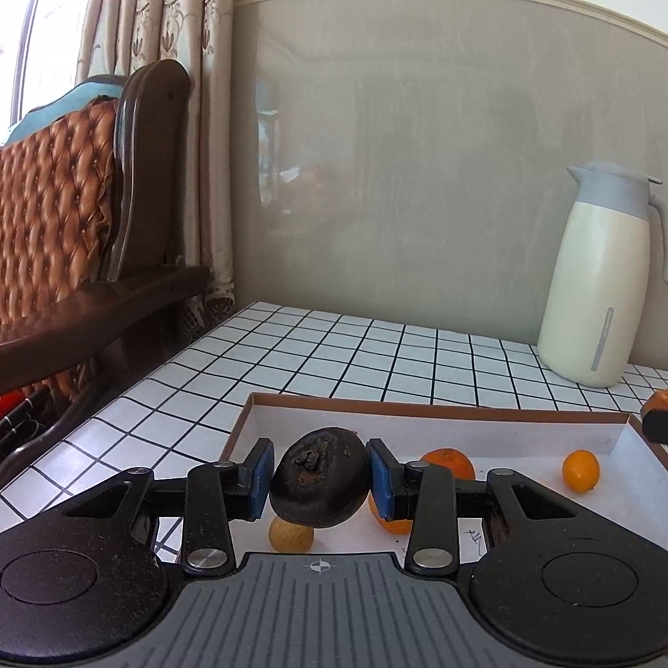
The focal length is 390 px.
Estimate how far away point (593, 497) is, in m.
0.231
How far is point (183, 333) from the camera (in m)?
0.592
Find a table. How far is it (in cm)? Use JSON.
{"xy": [331, 360], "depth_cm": 44.0}
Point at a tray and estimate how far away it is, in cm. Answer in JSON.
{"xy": [509, 437], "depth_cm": 27.1}
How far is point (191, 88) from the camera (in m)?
0.480
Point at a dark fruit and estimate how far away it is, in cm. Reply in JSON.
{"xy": [319, 478], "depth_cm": 12.1}
